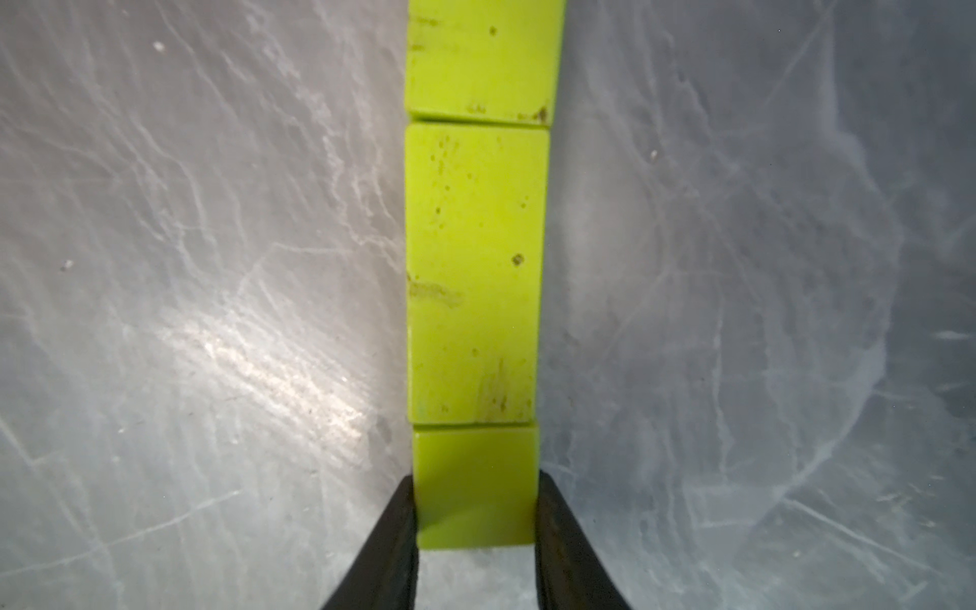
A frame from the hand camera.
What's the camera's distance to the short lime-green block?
81 millimetres

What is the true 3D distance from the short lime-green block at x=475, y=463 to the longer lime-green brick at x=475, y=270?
43 millimetres

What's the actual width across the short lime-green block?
30 millimetres

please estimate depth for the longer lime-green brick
72 millimetres

